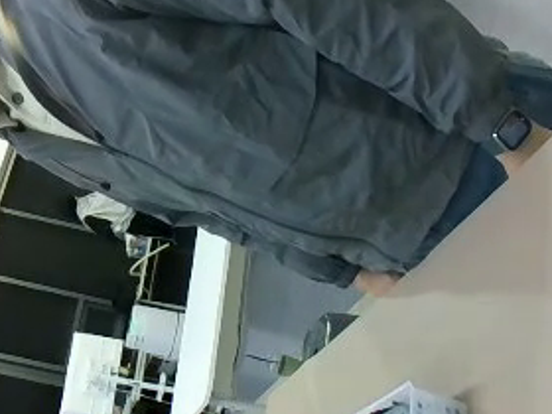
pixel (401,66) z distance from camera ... 68.9 centimetres
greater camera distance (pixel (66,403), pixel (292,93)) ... Pixel (66,403)
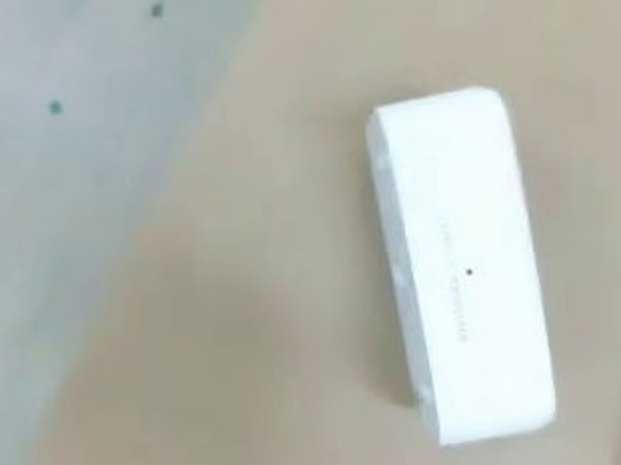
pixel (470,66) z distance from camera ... 33.9 centimetres
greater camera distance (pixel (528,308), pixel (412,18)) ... Pixel (412,18)
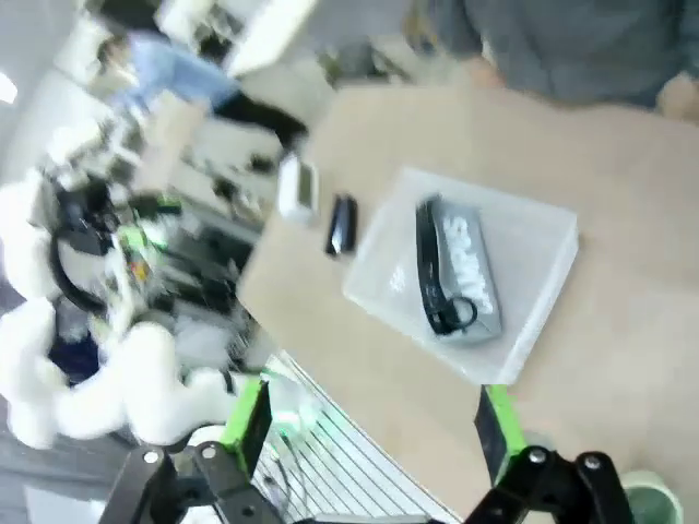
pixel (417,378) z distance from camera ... 55.1 centimetres
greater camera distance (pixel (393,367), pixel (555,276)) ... Pixel (393,367)
